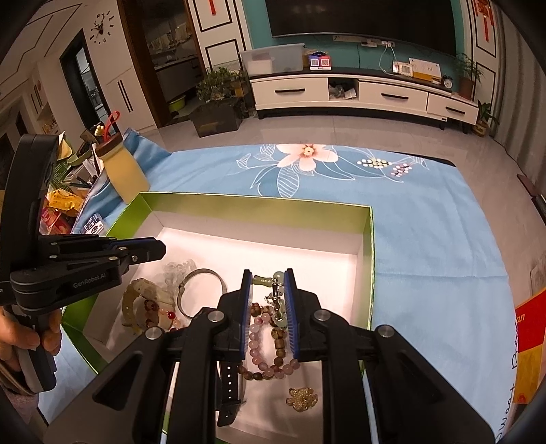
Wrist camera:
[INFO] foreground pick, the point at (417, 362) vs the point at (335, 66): point at (417, 362)
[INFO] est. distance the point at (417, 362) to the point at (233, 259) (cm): 21
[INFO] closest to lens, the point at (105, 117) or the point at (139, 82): point at (139, 82)
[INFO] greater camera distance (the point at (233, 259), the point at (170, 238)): point at (170, 238)
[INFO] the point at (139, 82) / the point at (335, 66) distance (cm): 214
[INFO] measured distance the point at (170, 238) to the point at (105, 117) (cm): 390
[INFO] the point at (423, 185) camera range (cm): 26
